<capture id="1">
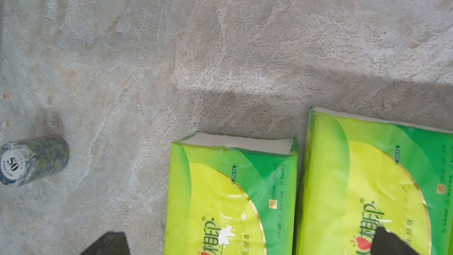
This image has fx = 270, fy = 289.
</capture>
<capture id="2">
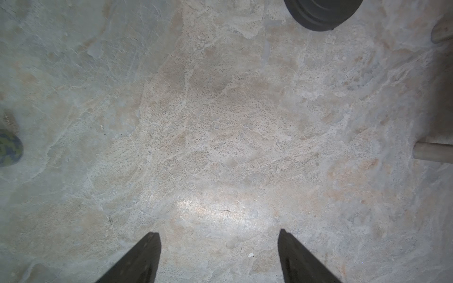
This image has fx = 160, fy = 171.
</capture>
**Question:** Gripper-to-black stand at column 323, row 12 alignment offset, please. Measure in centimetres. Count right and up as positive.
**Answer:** (+12.1, +13.9)

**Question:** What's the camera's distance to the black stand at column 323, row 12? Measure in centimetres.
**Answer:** 18.5

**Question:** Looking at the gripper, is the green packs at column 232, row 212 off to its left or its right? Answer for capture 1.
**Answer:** left

